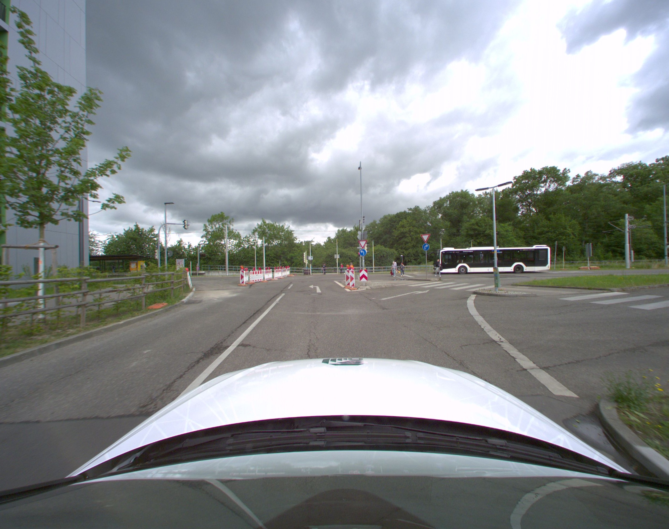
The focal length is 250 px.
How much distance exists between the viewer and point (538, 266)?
90.3 feet

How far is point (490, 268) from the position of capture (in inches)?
1104

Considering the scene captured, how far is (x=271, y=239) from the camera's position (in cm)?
5595

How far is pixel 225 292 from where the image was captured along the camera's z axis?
1464cm

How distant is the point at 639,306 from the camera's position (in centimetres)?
869

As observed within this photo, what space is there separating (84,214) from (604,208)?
275 feet

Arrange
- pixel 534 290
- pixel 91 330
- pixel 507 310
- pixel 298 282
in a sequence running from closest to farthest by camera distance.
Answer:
pixel 91 330 < pixel 507 310 < pixel 534 290 < pixel 298 282

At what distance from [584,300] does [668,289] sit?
7.21m

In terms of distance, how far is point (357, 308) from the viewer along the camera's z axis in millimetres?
8851

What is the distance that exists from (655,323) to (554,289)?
7.60m

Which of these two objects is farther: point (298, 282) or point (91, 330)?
point (298, 282)

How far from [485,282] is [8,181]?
72.8ft

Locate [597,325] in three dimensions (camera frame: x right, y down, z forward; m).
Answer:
(6.53, 1.56, 6.33)

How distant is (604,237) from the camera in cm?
6175

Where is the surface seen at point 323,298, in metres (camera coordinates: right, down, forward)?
(-0.74, 1.62, 11.56)

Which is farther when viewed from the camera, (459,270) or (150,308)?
(459,270)

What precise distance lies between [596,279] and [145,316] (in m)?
22.4

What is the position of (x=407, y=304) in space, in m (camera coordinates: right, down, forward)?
(2.60, 1.57, 9.51)

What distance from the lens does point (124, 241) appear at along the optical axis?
50757 millimetres

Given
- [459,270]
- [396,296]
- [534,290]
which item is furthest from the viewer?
[459,270]

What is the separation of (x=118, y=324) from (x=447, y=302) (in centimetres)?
1058

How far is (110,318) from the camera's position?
6824mm

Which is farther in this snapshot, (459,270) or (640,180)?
(640,180)
